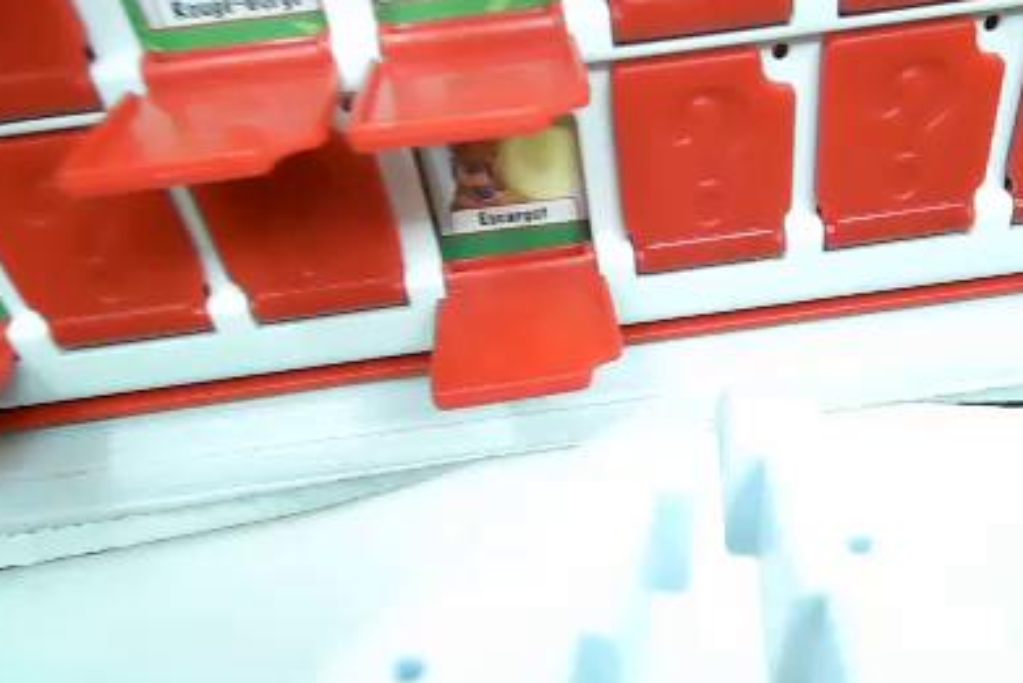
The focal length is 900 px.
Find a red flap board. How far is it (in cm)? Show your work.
Location: (637, 95)
Opposite edges: (618, 167), (792, 151)
Apparent size = √((792 − 618)² + (167 − 151)²) = 175 px
Real size ≈ 2.8 cm
Depth = focal length × real size ÷ apparent size = 900 × 2.8 ÷ 175 = 14.4 cm
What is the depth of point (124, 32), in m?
0.123
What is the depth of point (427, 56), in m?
0.122
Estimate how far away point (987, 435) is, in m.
0.181
